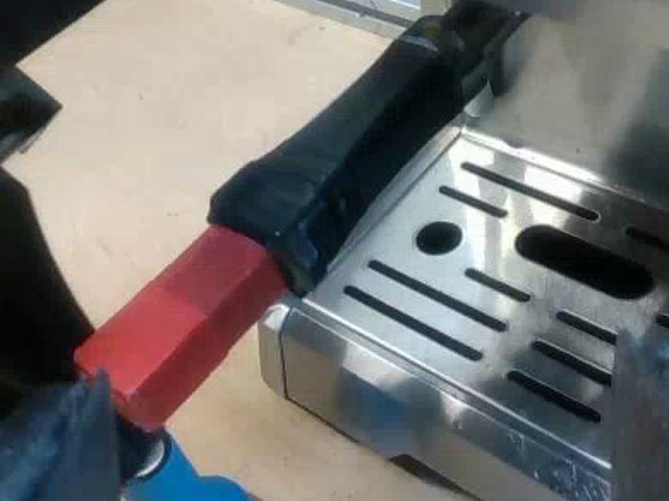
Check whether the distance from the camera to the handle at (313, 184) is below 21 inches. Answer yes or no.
Yes.
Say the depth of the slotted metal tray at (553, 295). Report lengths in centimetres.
Somewhere near 39.0 centimetres.
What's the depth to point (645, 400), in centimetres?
I'd estimate 10.8 centimetres.
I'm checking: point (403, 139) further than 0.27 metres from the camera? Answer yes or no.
Yes.
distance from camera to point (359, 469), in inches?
It's about 16.7 inches away.
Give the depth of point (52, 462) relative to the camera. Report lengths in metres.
About 0.093 metres from the camera.
